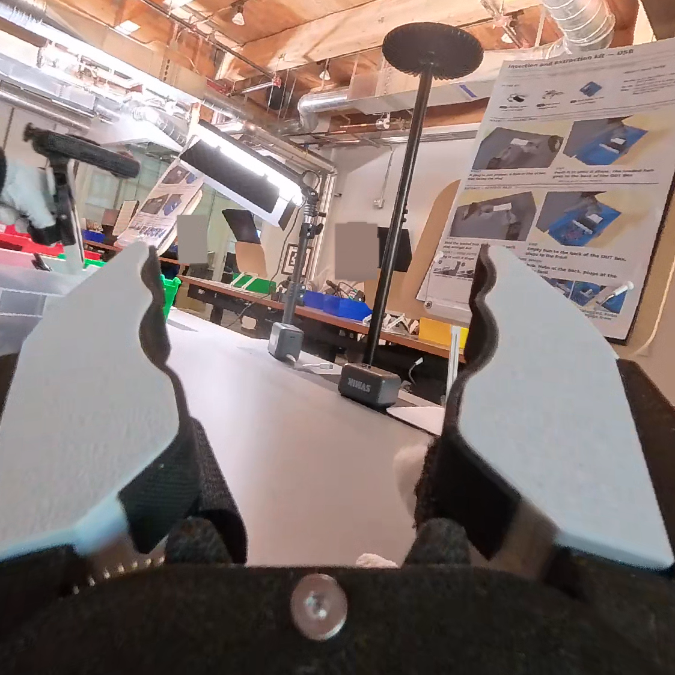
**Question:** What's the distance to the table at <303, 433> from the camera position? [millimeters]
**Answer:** 523 mm

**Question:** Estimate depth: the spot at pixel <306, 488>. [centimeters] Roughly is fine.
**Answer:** 39 cm

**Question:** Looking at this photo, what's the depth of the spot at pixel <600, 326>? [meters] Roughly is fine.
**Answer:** 0.56 m

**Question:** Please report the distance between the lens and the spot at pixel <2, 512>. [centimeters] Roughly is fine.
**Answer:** 6 cm

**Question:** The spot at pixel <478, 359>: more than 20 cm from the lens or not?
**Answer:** No

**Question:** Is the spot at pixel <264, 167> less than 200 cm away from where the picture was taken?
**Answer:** Yes

